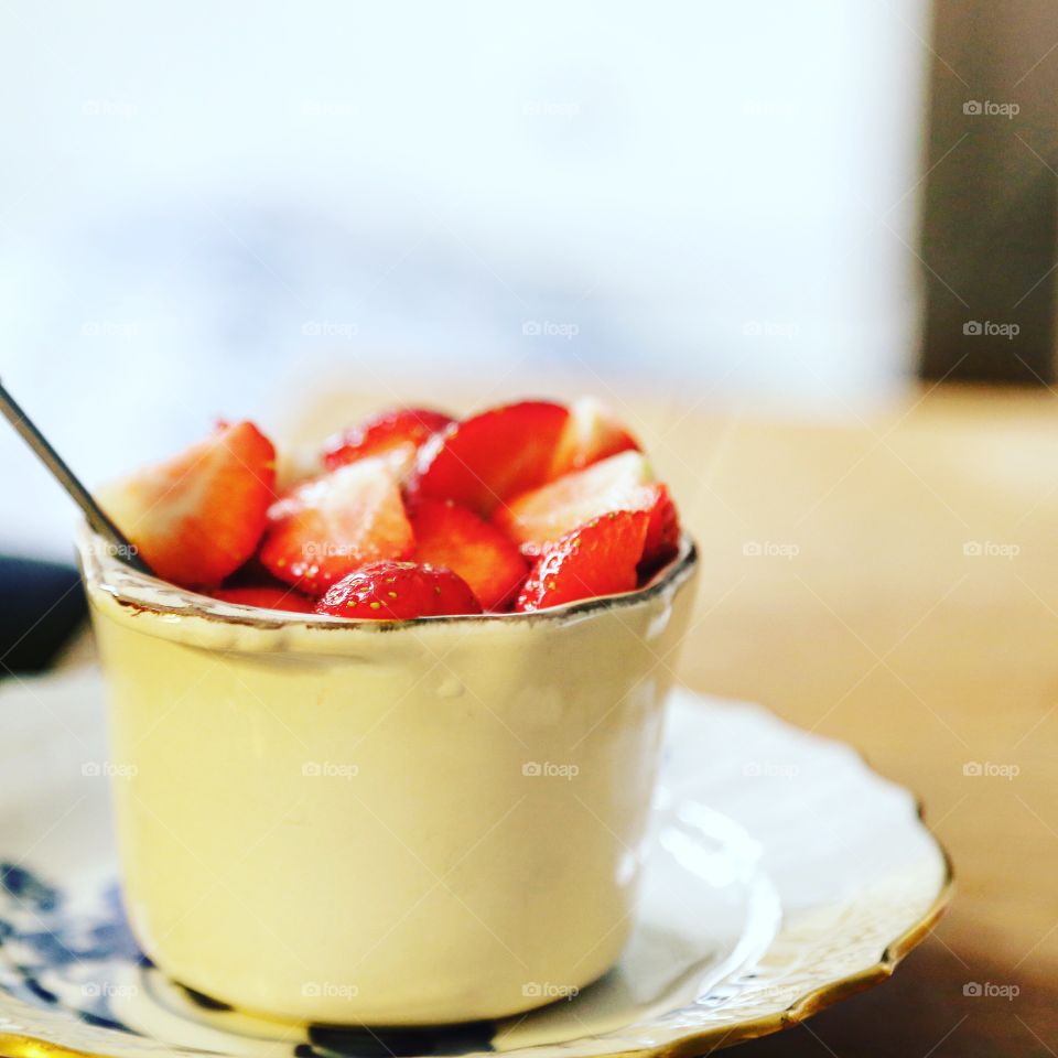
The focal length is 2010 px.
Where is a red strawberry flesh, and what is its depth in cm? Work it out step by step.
Position in the image: (490, 455)
Endpoints: (413, 490), (568, 418)
Apparent span = sqrt((568 - 413)**2 + (490 - 418)**2) = 171 px
Physical span ~ 2.6 cm
Distance from the camera = focal length * physical span / apparent span = 2010 * 2.6 / 171 = 30.6 cm
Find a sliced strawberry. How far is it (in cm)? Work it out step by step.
Position in the image: (198, 506)
Endpoints: (139, 550), (273, 451)
Apparent span = sqrt((273 - 139)**2 + (550 - 451)**2) = 167 px
Physical span ~ 2.4 cm
Distance from the camera = focal length * physical span / apparent span = 2010 * 2.4 / 167 = 28.9 cm
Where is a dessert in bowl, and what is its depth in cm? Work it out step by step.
Position in the image: (389, 711)
Endpoints: (248, 1006), (539, 402)
Apparent span = sqrt((539 - 248)**2 + (1006 - 402)**2) = 670 px
Physical span ~ 9.3 cm
Distance from the camera = focal length * physical span / apparent span = 2010 * 9.3 / 670 = 27.9 cm
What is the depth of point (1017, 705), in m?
0.362
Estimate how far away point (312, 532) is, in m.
0.293
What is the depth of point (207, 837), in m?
0.278
